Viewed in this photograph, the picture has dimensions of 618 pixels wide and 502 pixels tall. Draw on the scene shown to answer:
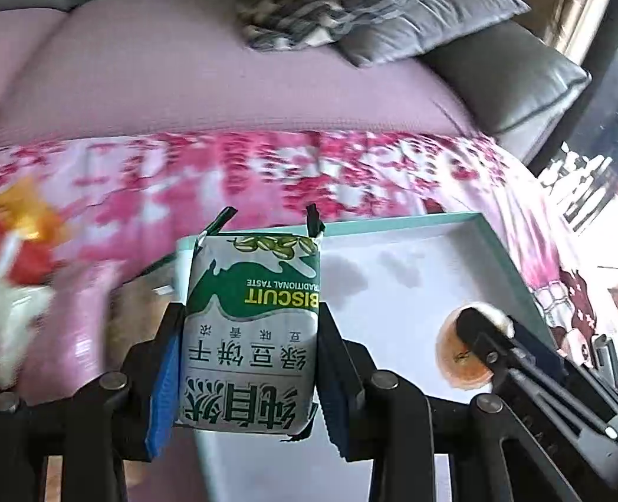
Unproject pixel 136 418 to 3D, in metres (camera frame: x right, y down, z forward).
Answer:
(-0.036, 0.038, 0.068)

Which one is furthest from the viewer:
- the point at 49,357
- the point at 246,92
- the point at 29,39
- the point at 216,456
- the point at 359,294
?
the point at 29,39

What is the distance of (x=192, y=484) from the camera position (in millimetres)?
171

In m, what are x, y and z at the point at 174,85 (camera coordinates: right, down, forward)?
(-0.155, -0.197, 0.378)

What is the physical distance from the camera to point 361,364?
0.302 feet

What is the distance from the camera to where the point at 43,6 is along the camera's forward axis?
53.2 centimetres

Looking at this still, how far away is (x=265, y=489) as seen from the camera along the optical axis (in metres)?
0.18

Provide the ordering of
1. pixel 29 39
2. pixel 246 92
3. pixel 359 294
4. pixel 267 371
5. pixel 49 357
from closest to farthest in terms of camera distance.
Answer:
pixel 267 371 → pixel 49 357 → pixel 359 294 → pixel 246 92 → pixel 29 39

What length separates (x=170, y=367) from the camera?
88mm

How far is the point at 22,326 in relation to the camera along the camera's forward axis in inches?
6.12

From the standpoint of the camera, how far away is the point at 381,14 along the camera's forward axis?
45.6 cm

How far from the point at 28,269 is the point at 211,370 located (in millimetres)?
165

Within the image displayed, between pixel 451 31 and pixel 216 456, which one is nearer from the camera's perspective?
pixel 216 456

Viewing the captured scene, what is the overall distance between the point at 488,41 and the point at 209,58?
514mm

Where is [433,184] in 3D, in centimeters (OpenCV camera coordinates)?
(14.7, -7.4, 40.3)

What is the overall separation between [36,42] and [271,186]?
59.0 cm

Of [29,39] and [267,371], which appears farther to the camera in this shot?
[29,39]

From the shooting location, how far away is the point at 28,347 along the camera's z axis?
0.514 feet

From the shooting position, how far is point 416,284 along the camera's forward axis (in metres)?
0.30

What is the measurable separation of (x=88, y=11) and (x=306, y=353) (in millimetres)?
776

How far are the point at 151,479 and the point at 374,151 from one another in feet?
1.24

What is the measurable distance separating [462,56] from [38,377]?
2.439 feet
